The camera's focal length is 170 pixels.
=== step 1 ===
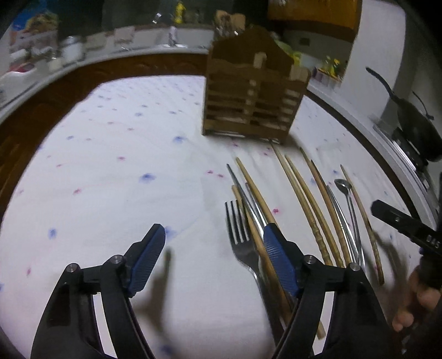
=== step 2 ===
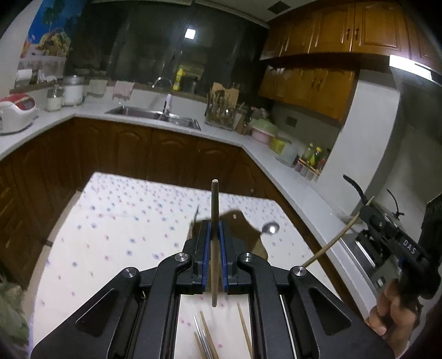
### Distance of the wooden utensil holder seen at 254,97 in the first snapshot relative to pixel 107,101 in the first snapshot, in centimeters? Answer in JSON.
{"answer_cm": 32.9}

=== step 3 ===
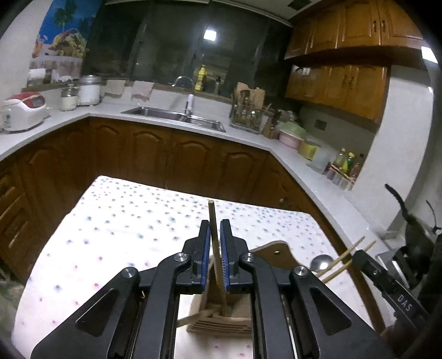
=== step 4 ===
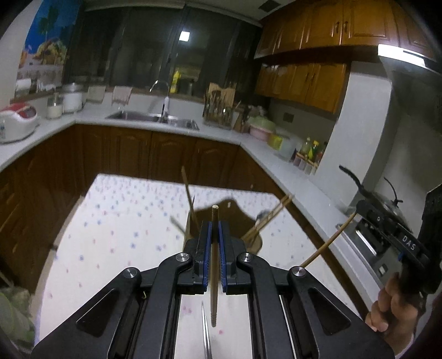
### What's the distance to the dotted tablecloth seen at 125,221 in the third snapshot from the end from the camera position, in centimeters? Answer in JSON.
{"answer_cm": 40.4}

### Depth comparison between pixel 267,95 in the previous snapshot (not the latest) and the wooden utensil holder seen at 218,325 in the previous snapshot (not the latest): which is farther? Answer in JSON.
{"answer": "pixel 267,95 in the previous snapshot (not the latest)"}

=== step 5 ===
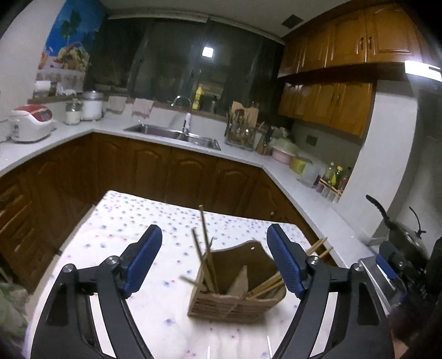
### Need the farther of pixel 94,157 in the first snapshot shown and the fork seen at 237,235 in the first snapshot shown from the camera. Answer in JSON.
{"answer": "pixel 94,157 in the first snapshot shown"}

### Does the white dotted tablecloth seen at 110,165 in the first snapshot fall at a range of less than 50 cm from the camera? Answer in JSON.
{"answer": true}

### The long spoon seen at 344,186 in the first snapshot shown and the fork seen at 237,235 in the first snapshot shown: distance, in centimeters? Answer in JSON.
{"answer_cm": 21.1}

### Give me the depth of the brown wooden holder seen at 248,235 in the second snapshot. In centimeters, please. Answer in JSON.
{"answer_cm": 31.3}

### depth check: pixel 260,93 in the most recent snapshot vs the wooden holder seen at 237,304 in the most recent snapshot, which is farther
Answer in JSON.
{"answer": "pixel 260,93 in the most recent snapshot"}

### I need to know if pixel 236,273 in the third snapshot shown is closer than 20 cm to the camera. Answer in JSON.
{"answer": true}

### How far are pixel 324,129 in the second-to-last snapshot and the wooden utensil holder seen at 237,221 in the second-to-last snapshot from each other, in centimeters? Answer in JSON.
{"answer_cm": 125.9}

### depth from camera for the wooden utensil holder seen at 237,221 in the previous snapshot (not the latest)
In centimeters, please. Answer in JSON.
{"answer_cm": 33.9}

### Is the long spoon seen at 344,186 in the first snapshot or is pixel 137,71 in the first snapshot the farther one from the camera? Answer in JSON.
{"answer": "pixel 137,71 in the first snapshot"}

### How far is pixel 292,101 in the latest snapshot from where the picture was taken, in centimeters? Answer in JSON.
{"answer_cm": 143.0}

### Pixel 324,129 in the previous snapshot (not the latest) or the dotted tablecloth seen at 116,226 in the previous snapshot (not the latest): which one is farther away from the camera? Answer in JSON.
{"answer": "pixel 324,129 in the previous snapshot (not the latest)"}

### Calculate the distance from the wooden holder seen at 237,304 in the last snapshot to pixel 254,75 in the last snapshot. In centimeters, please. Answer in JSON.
{"answer_cm": 204.0}

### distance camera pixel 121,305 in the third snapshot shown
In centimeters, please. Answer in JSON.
{"answer_cm": 4.4}

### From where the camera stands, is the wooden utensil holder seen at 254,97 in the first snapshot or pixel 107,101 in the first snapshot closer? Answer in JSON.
{"answer": "wooden utensil holder seen at 254,97 in the first snapshot"}

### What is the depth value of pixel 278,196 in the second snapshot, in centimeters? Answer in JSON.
{"answer_cm": 82.9}

